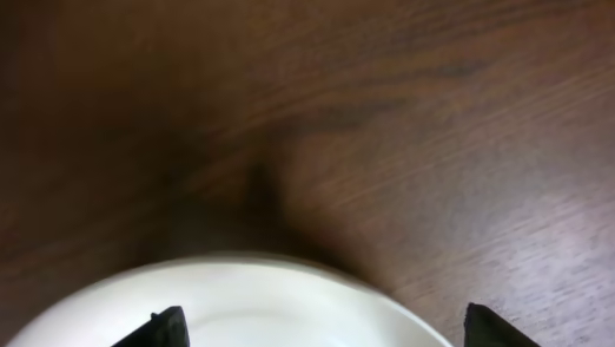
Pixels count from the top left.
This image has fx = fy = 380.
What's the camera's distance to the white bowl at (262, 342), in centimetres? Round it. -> 17 centimetres or so.
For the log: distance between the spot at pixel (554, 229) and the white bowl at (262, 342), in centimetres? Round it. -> I'd say 14 centimetres.
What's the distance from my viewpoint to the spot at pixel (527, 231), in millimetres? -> 164 millimetres.
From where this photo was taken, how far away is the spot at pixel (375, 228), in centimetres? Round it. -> 16 centimetres or so.
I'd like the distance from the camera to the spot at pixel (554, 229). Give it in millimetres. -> About 163 millimetres.
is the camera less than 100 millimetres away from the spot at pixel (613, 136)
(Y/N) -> N.
